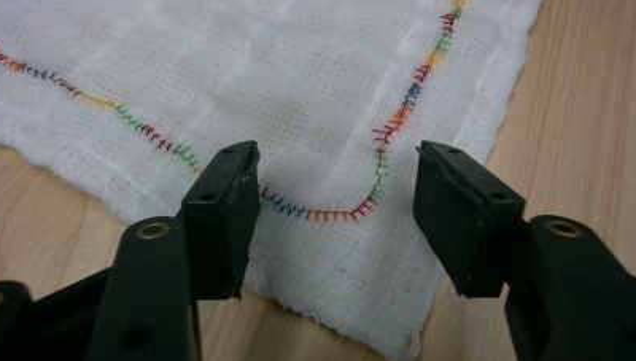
> does the surface at (309, 56) sit further than 30 centimetres away from the lens
No.
> How far away does the surface at (455, 67) sit from the point where this was shot (centimetres)? Roughly is fine.
13
> Tell me the distance from the camera to the surface at (425, 64). [centimetres] Roughly is fine.
13
> depth of the surface at (18, 169) relative to the surface at (487, 272), how much more
[centimetres] Roughly is fine.
4
> Depth estimate for the surface at (271, 296), please. [centimetres] Roughly is fine.
10
